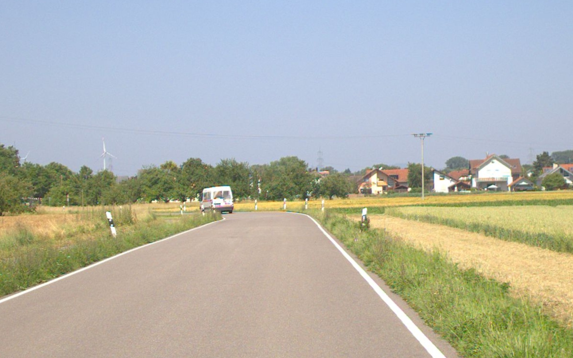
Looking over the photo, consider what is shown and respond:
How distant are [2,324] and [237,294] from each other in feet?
14.8

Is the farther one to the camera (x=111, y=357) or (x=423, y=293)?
(x=423, y=293)

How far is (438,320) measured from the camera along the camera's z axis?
739 inches

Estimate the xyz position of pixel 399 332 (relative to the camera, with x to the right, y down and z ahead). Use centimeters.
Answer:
(118, 161, 1738)

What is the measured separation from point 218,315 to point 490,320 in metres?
4.29

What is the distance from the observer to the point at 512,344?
13.9 m

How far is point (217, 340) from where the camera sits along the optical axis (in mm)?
16364

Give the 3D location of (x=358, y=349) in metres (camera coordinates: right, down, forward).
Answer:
(0.67, 1.59, 15.49)

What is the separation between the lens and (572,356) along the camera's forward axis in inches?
521

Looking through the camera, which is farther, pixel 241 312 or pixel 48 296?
pixel 48 296

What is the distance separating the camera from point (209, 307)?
20.7m

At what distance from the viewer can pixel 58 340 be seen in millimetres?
16879

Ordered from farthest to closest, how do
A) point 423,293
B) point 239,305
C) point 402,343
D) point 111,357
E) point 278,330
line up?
point 423,293 → point 239,305 → point 278,330 → point 402,343 → point 111,357

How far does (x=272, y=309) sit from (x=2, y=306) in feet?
15.1

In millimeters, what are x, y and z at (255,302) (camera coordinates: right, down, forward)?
(-407, 1618, 21913)

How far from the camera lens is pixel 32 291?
26.2 m

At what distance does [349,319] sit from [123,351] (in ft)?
13.7

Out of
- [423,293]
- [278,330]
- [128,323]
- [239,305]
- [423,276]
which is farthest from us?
[423,276]

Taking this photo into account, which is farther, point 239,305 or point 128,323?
point 239,305

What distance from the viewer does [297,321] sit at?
18591 millimetres

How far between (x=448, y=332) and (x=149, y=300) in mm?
6174

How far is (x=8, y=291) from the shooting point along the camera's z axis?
999 inches

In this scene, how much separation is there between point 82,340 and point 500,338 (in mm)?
4712
